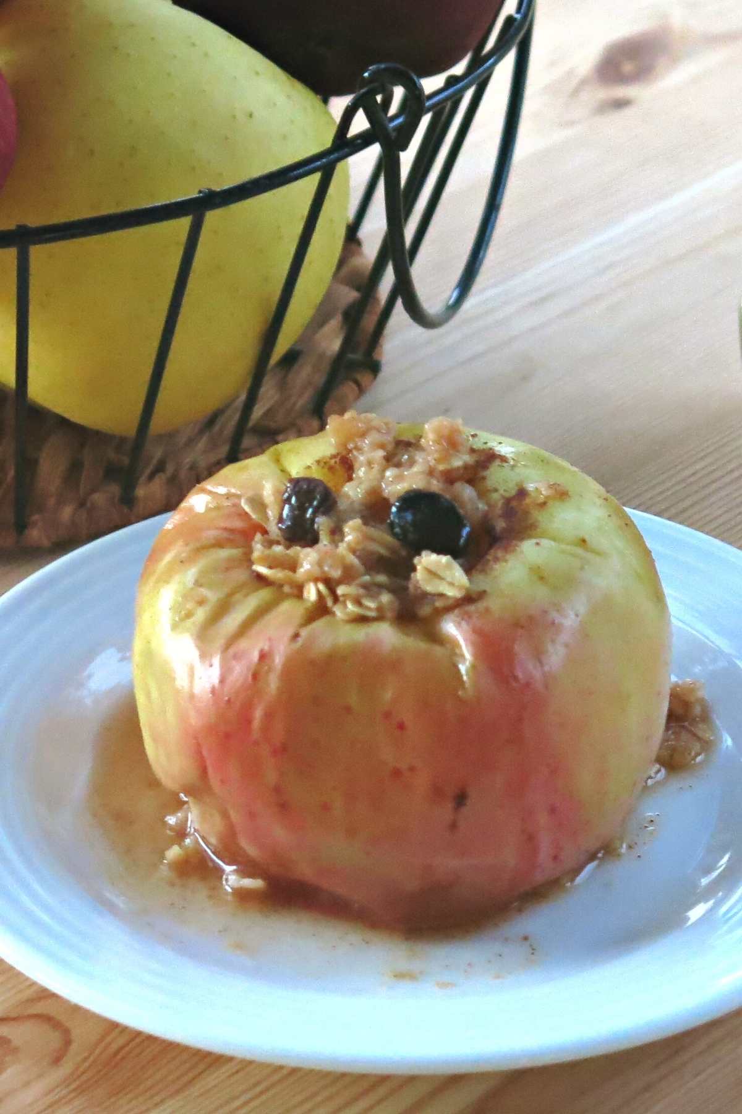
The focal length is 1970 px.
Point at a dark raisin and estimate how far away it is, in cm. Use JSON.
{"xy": [430, 523], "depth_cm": 28.5}
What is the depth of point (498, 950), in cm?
27.6
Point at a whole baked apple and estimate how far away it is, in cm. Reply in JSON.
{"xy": [400, 668], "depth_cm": 27.1}
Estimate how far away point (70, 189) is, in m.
0.346
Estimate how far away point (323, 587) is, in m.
0.278
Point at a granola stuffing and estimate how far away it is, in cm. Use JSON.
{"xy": [365, 531], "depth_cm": 28.7}
